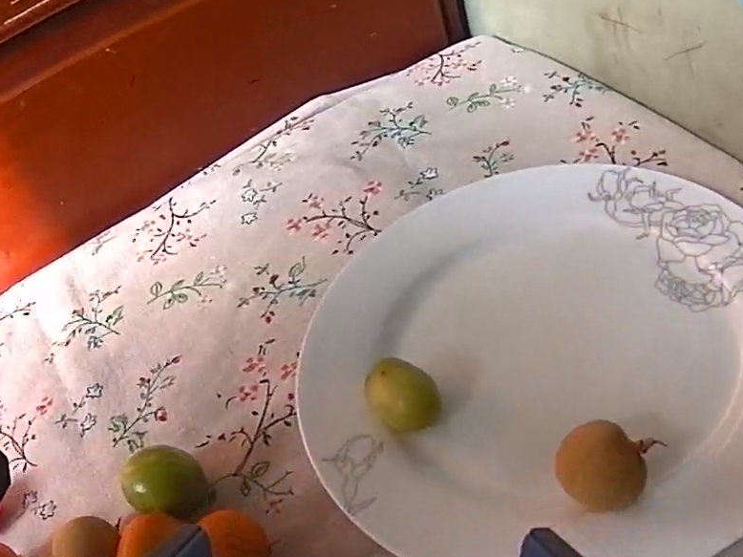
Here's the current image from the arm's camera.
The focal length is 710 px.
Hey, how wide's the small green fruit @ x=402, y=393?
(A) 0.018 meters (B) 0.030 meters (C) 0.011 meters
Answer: (B)
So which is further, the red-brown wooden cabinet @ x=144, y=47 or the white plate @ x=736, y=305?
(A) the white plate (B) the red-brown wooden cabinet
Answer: (B)
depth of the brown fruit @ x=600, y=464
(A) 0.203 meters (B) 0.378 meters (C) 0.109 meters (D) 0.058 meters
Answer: (A)
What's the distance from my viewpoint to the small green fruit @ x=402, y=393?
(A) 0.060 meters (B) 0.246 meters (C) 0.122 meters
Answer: (B)
